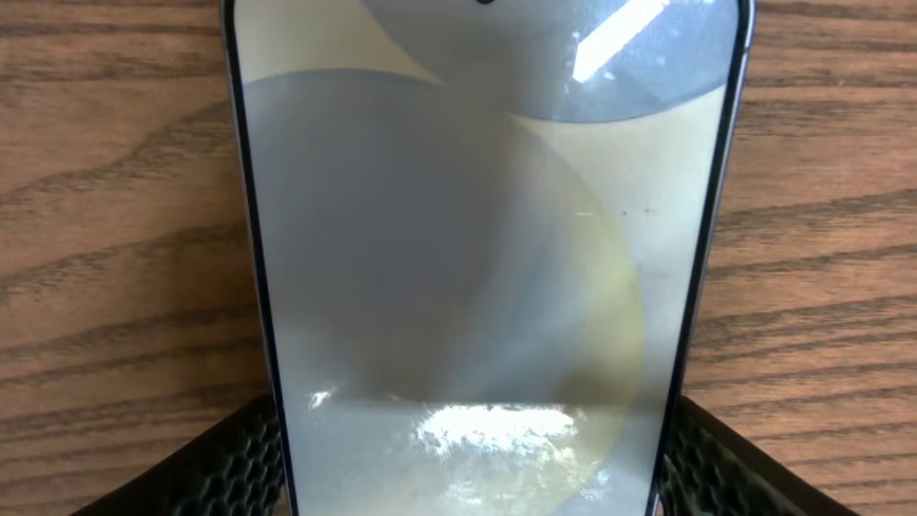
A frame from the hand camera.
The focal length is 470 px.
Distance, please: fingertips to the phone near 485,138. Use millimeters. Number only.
61
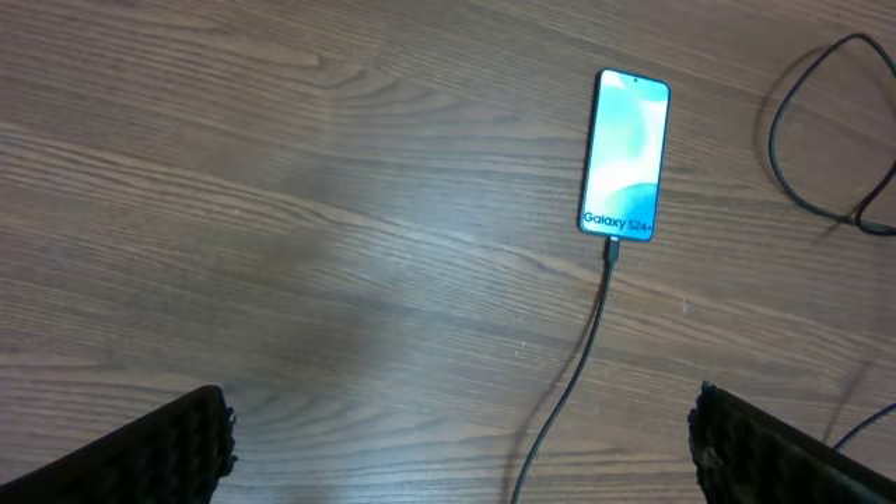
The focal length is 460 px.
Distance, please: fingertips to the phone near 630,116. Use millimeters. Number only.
412
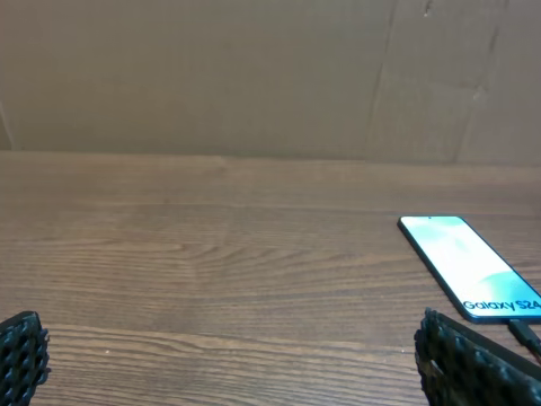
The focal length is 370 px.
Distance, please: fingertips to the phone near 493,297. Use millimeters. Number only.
334
